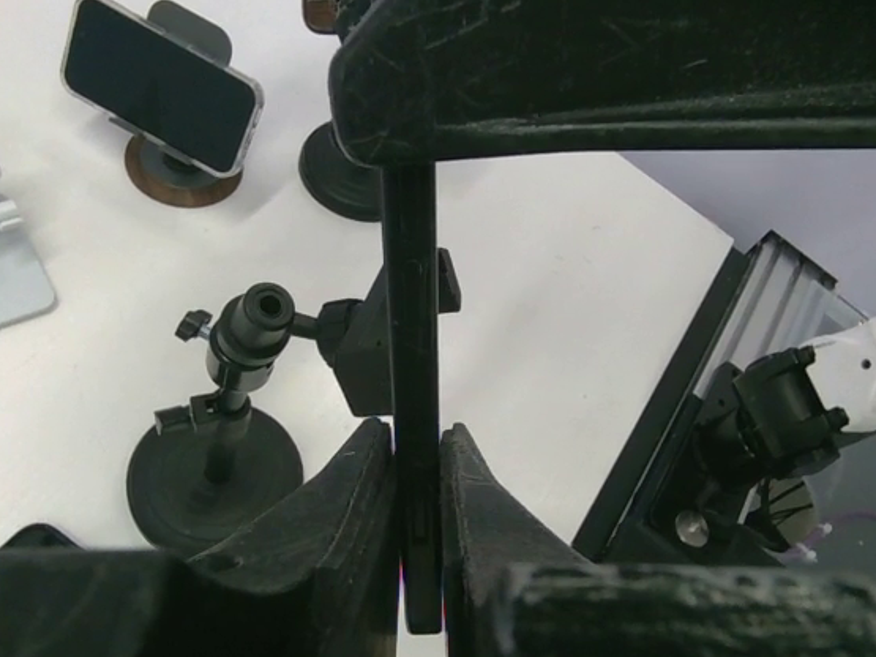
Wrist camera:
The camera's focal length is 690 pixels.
- Is the strip of image to the left of the black phone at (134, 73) wider than the strip to its right? Return JSON.
- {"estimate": "no"}
- Moving sideways, through which edge could the black phone leave the frame after the shorter trip: right or left? Return JSON.
- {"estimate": "left"}
